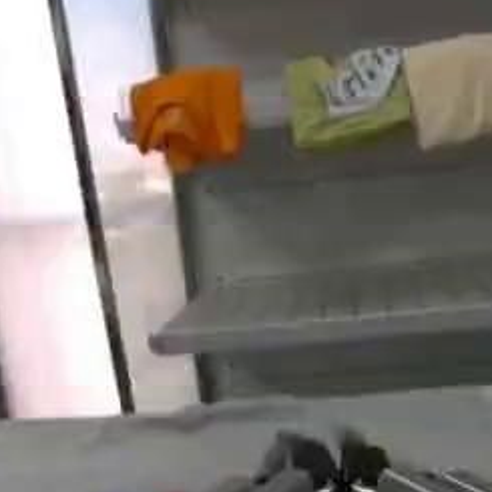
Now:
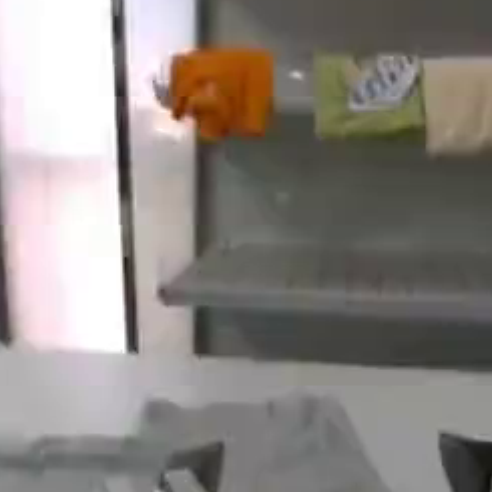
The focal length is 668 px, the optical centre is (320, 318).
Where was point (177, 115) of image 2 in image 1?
[143, 149]
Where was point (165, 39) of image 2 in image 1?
[126, 77]
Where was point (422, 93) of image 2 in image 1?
[406, 84]
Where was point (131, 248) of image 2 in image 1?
[112, 303]
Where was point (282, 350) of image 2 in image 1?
[295, 387]
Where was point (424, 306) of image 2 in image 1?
[442, 316]
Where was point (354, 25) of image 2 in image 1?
[322, 32]
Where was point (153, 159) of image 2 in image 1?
[131, 204]
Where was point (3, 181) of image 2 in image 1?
out of view
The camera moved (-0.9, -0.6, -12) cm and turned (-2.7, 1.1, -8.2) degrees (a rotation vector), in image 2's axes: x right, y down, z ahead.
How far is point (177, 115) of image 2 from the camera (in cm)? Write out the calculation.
Match in image 1: (143, 149)
Lens distortion: small
With the camera's turn undone = (143, 149) rotated by (2.7, -1.1, 8.2) degrees = (155, 89)
Shift in y = 89 - 115 = -26 px
Pixels from centre = 89 - 318 = -229 px
Depth = (focal length * move down - pixels from centre * move ahead) / shift = (668 * (-0.6) - (-229) * (-12)) / (-26) = (-400.8 - 2748) / (-26) = -3148.8 / (-26) = 121.1 cm
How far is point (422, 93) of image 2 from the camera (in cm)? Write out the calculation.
Match in image 1: (406, 84)
Lens distortion: small
With the camera's turn undone = (406, 84) rotated by (2.7, -1.1, 8.2) degrees = (430, 63)
Shift in y = 63 - 93 = -30 px
Pixels from centre = 63 - 318 = -255 px
Depth = (focal length * move down - pixels from centre * move ahead) / shift = (668 * (-0.6) - (-255) * (-12)) / (-30) = (-400.8 - 3060) / (-30) = -3460.8 / (-30) = 115.4 cm
